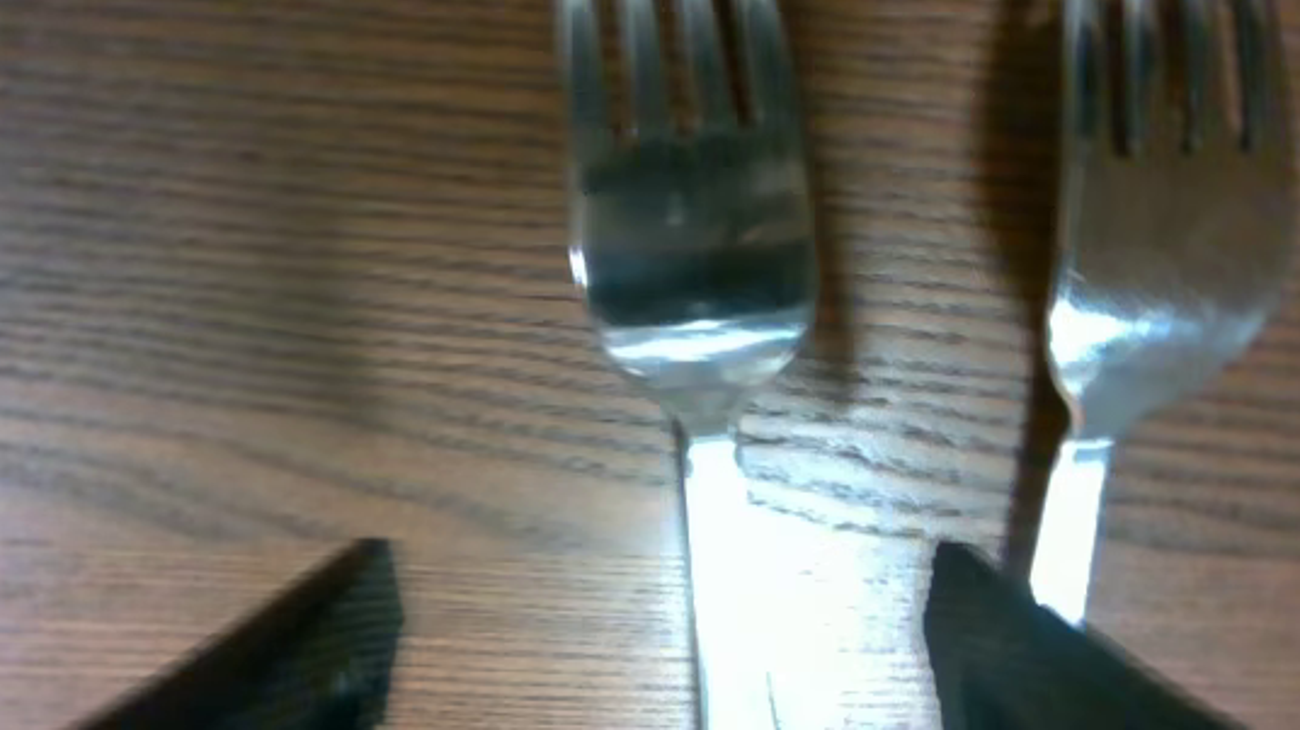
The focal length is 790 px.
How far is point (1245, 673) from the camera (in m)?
0.140
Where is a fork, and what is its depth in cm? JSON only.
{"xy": [1175, 192], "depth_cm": 9.1}
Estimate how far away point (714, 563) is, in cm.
12.2
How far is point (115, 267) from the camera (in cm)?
10.4
